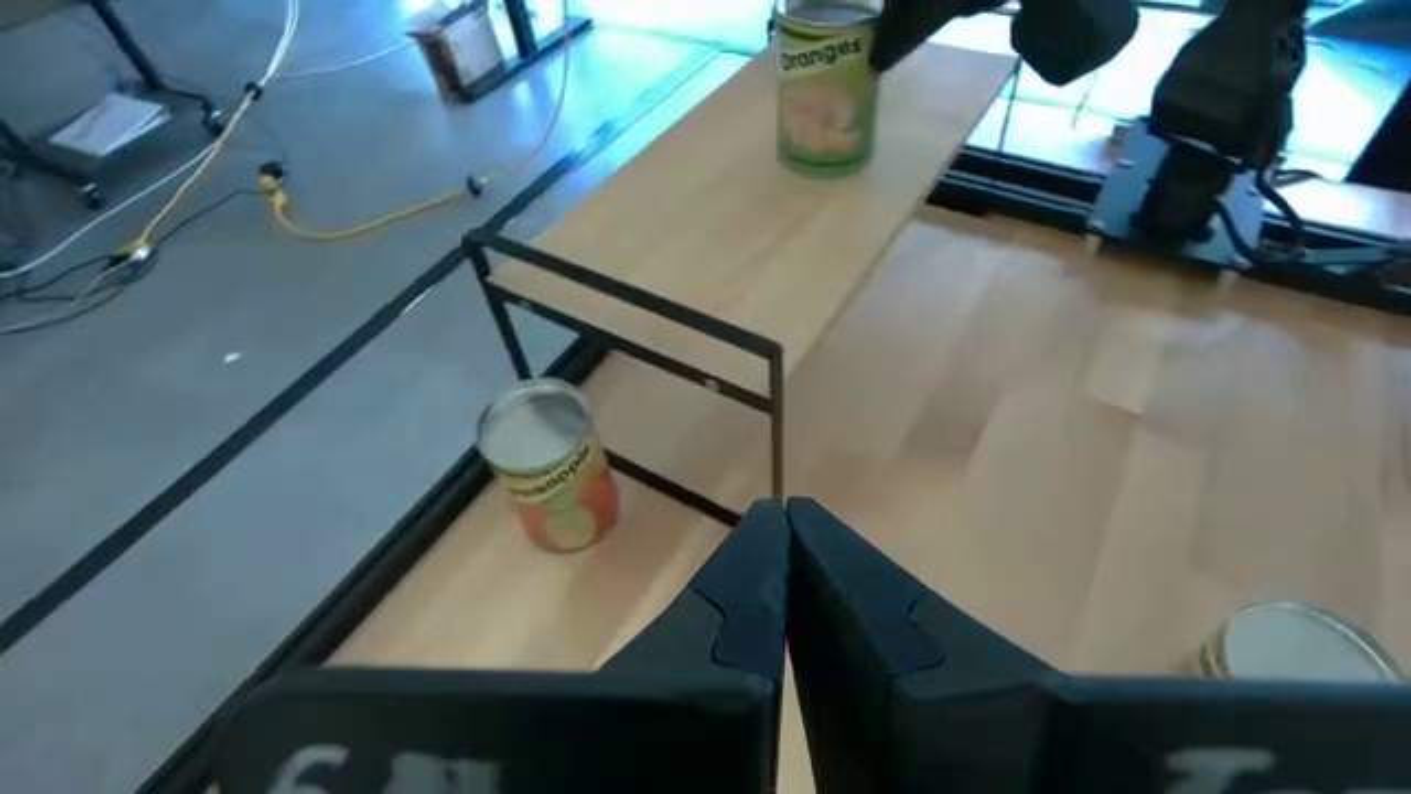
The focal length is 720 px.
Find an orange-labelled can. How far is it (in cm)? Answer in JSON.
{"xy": [545, 466], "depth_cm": 40.2}
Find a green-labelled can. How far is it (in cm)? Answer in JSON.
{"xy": [821, 95], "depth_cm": 43.6}
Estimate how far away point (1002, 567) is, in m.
0.441
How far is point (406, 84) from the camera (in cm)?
279.8
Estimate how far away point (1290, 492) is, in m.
0.458
